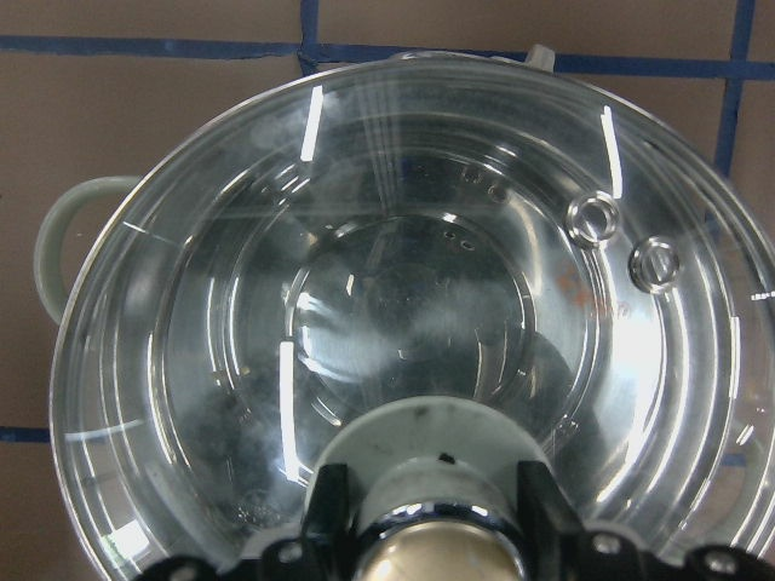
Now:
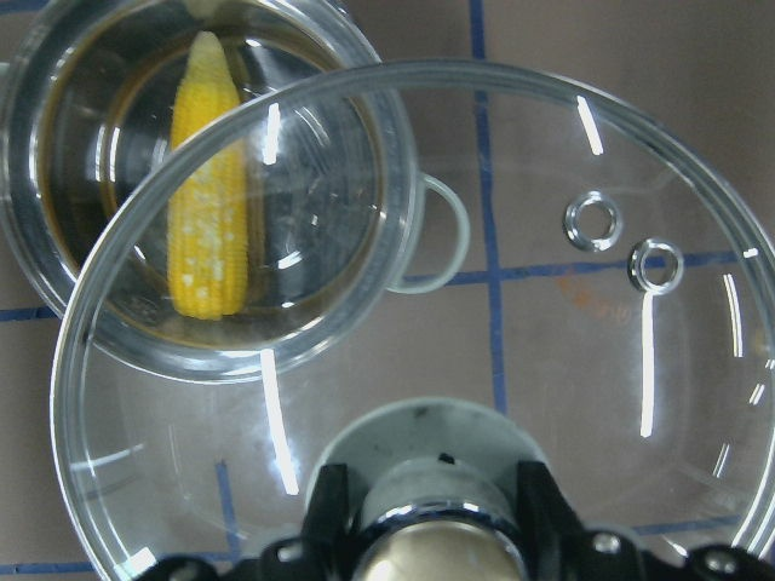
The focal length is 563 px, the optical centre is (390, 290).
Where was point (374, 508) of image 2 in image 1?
moved
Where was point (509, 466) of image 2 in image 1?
moved
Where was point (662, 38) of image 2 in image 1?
out of view
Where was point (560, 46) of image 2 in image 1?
out of view
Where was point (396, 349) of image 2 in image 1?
hidden
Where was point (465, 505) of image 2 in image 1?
moved
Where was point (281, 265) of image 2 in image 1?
hidden
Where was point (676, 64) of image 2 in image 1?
out of view
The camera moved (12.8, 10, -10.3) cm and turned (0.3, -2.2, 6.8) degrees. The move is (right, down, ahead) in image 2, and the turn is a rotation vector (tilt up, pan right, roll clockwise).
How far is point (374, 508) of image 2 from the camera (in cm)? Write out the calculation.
In image 1: it moved, so can't triangulate
Estimated depth ≈ 13.2 cm
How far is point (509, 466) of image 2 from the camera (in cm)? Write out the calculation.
In image 1: it moved, so can't triangulate
Estimated depth ≈ 14.7 cm
